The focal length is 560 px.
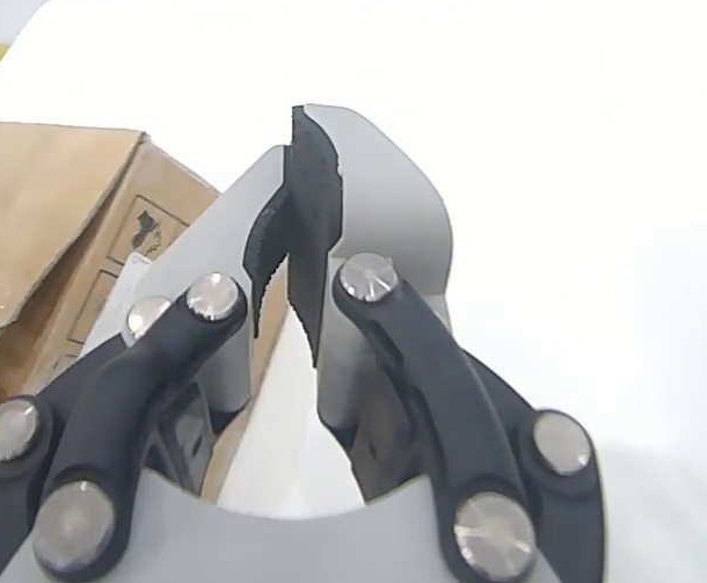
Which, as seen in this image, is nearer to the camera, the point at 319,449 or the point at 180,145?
the point at 319,449

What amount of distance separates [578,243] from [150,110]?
413 mm

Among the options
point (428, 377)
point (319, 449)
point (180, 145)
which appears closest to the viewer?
point (428, 377)

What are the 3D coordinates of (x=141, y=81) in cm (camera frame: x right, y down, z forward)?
(-22.9, -21.5, 54.3)

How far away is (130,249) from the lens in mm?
253

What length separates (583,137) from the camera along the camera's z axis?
1.058ft

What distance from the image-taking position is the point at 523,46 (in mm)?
355

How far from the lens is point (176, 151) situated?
47.8 cm

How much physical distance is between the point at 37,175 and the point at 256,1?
1.066ft

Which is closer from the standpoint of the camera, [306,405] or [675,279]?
[675,279]

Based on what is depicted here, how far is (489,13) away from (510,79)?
0.063 metres

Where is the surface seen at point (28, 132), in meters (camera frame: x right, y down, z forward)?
(-0.189, -0.086, 0.292)

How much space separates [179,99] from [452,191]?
302 millimetres

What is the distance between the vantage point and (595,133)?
1.052 ft

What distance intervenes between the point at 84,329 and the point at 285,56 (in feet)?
1.017

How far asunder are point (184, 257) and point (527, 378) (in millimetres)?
243

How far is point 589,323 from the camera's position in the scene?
0.978ft

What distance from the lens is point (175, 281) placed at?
0.302ft

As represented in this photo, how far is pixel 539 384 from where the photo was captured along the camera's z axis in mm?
301

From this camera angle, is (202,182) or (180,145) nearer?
(202,182)

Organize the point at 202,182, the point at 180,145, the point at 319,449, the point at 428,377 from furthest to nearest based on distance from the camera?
the point at 180,145, the point at 319,449, the point at 202,182, the point at 428,377

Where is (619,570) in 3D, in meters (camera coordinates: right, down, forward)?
(0.109, 0.115, 0.268)

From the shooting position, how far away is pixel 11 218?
0.261 m
